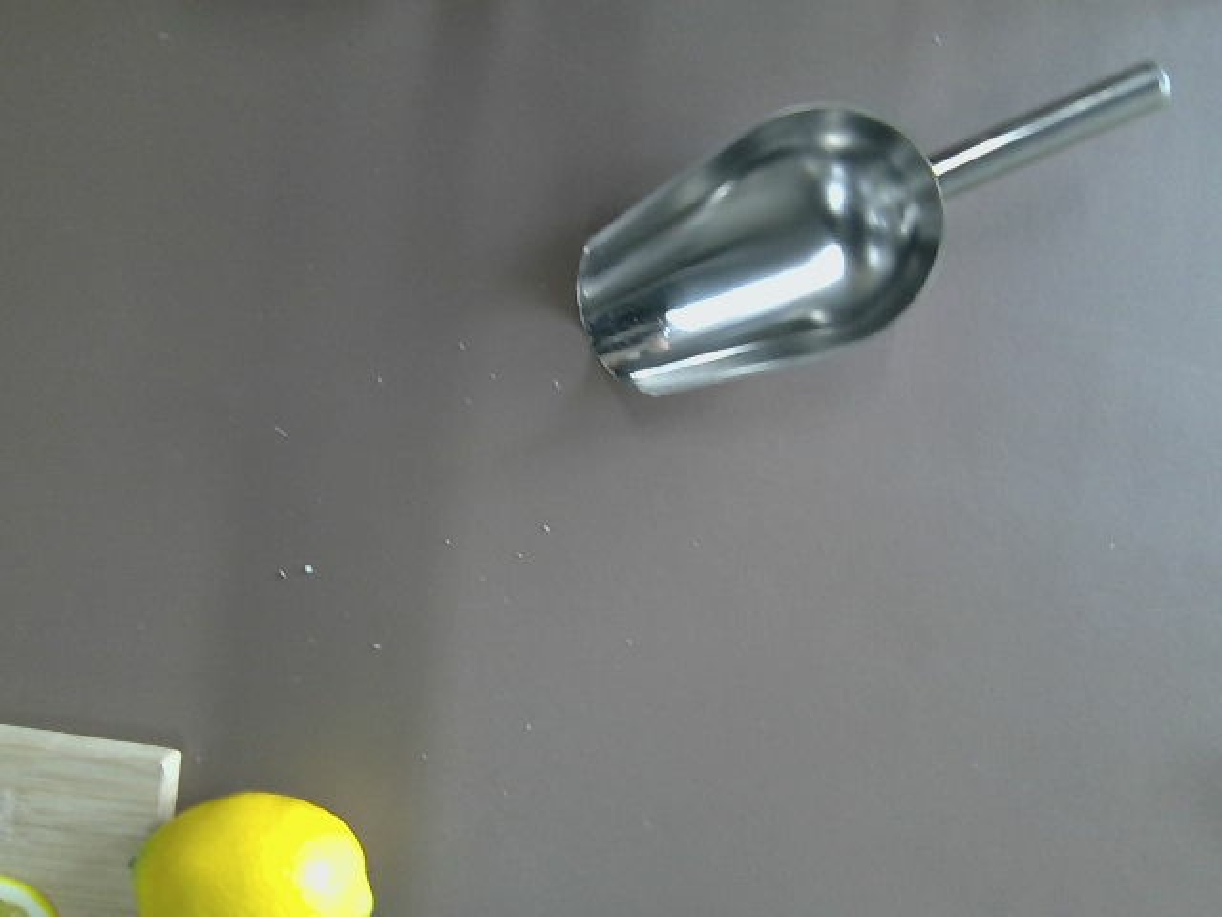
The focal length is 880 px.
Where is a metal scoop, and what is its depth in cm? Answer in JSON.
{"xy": [787, 247], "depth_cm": 36.0}
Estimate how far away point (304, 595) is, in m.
0.38
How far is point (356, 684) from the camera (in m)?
0.38
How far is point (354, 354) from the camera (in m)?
0.38
